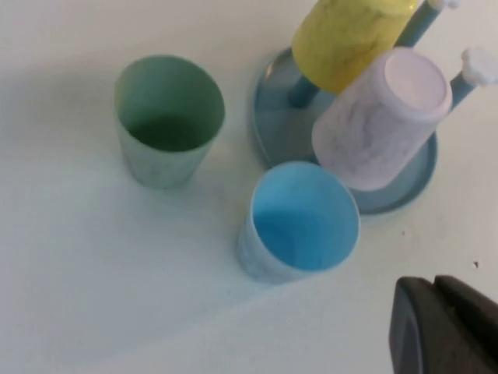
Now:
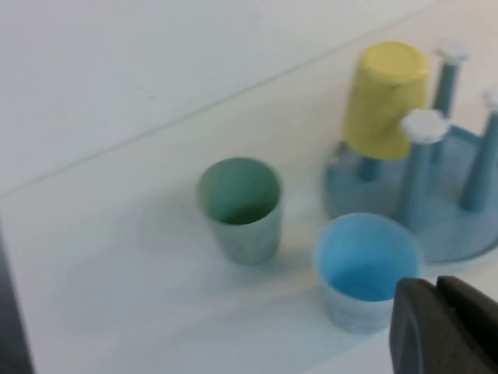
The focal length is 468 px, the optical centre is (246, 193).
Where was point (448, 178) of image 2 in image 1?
hidden
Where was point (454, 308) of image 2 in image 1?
on the gripper
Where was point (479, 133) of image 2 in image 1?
hidden
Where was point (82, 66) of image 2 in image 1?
out of view
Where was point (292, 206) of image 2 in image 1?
hidden
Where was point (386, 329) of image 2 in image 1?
[294, 284]
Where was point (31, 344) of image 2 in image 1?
out of view
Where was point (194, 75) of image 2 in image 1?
out of view
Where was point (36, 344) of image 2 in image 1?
out of view
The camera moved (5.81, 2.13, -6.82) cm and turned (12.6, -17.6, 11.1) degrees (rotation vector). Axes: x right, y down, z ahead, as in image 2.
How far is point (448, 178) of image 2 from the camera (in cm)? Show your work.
Same point in image 1: hidden, so can't triangulate
Estimated depth ≈ 50.9 cm
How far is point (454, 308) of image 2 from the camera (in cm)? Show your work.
Same point in image 1: it moves with the camera, so can't triangulate
Estimated depth ≈ 9.4 cm
